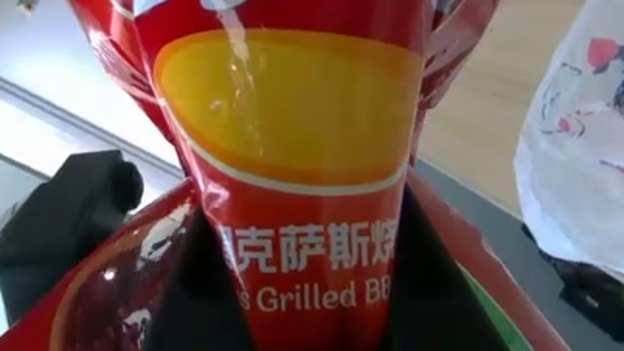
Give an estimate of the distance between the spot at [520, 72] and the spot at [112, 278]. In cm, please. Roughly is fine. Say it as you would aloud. sixty centimetres
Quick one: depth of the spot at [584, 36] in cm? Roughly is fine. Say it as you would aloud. forty centimetres
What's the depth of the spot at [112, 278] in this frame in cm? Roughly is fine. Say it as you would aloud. eleven centimetres
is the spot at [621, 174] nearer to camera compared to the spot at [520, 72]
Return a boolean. true
